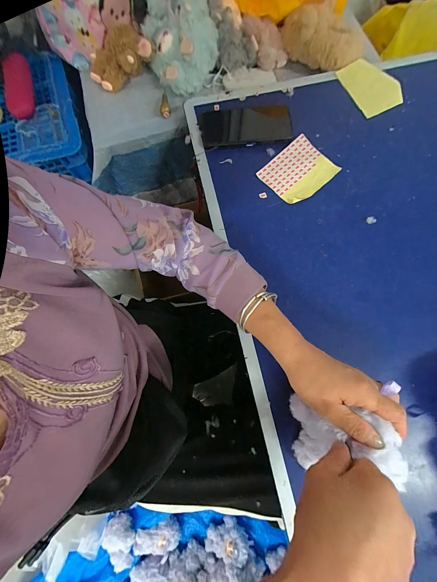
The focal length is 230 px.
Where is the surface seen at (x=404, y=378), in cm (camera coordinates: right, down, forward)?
(27.3, 12.9, 33.6)

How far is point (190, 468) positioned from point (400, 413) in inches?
13.52

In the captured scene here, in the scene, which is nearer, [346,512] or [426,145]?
[346,512]

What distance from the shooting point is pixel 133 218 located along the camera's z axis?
25.9cm

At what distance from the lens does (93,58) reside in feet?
1.498

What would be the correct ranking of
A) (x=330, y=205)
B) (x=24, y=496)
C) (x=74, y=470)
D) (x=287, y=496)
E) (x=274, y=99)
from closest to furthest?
1. (x=24, y=496)
2. (x=74, y=470)
3. (x=287, y=496)
4. (x=330, y=205)
5. (x=274, y=99)

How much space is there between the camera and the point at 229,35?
16.95 inches

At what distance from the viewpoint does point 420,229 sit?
393mm

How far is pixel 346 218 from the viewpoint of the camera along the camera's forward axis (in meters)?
0.395

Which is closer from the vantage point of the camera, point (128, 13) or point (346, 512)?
point (346, 512)

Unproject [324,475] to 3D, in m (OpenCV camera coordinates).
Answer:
(0.091, 0.160, 0.198)

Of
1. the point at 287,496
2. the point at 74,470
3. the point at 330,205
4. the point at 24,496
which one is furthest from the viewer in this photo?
the point at 330,205

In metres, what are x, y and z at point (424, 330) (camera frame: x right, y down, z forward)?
(0.314, 0.061, 0.350)

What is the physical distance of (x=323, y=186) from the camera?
407 millimetres

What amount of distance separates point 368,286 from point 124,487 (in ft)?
1.570

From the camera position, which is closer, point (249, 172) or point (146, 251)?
point (146, 251)

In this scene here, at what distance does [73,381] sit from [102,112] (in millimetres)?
513

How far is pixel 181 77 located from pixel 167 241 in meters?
0.388

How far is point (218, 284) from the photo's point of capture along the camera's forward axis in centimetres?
30.5

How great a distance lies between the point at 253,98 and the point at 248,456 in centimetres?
67.1

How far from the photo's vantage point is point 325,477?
0.196m

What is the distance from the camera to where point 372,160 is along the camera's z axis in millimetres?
423

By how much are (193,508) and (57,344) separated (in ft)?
1.290
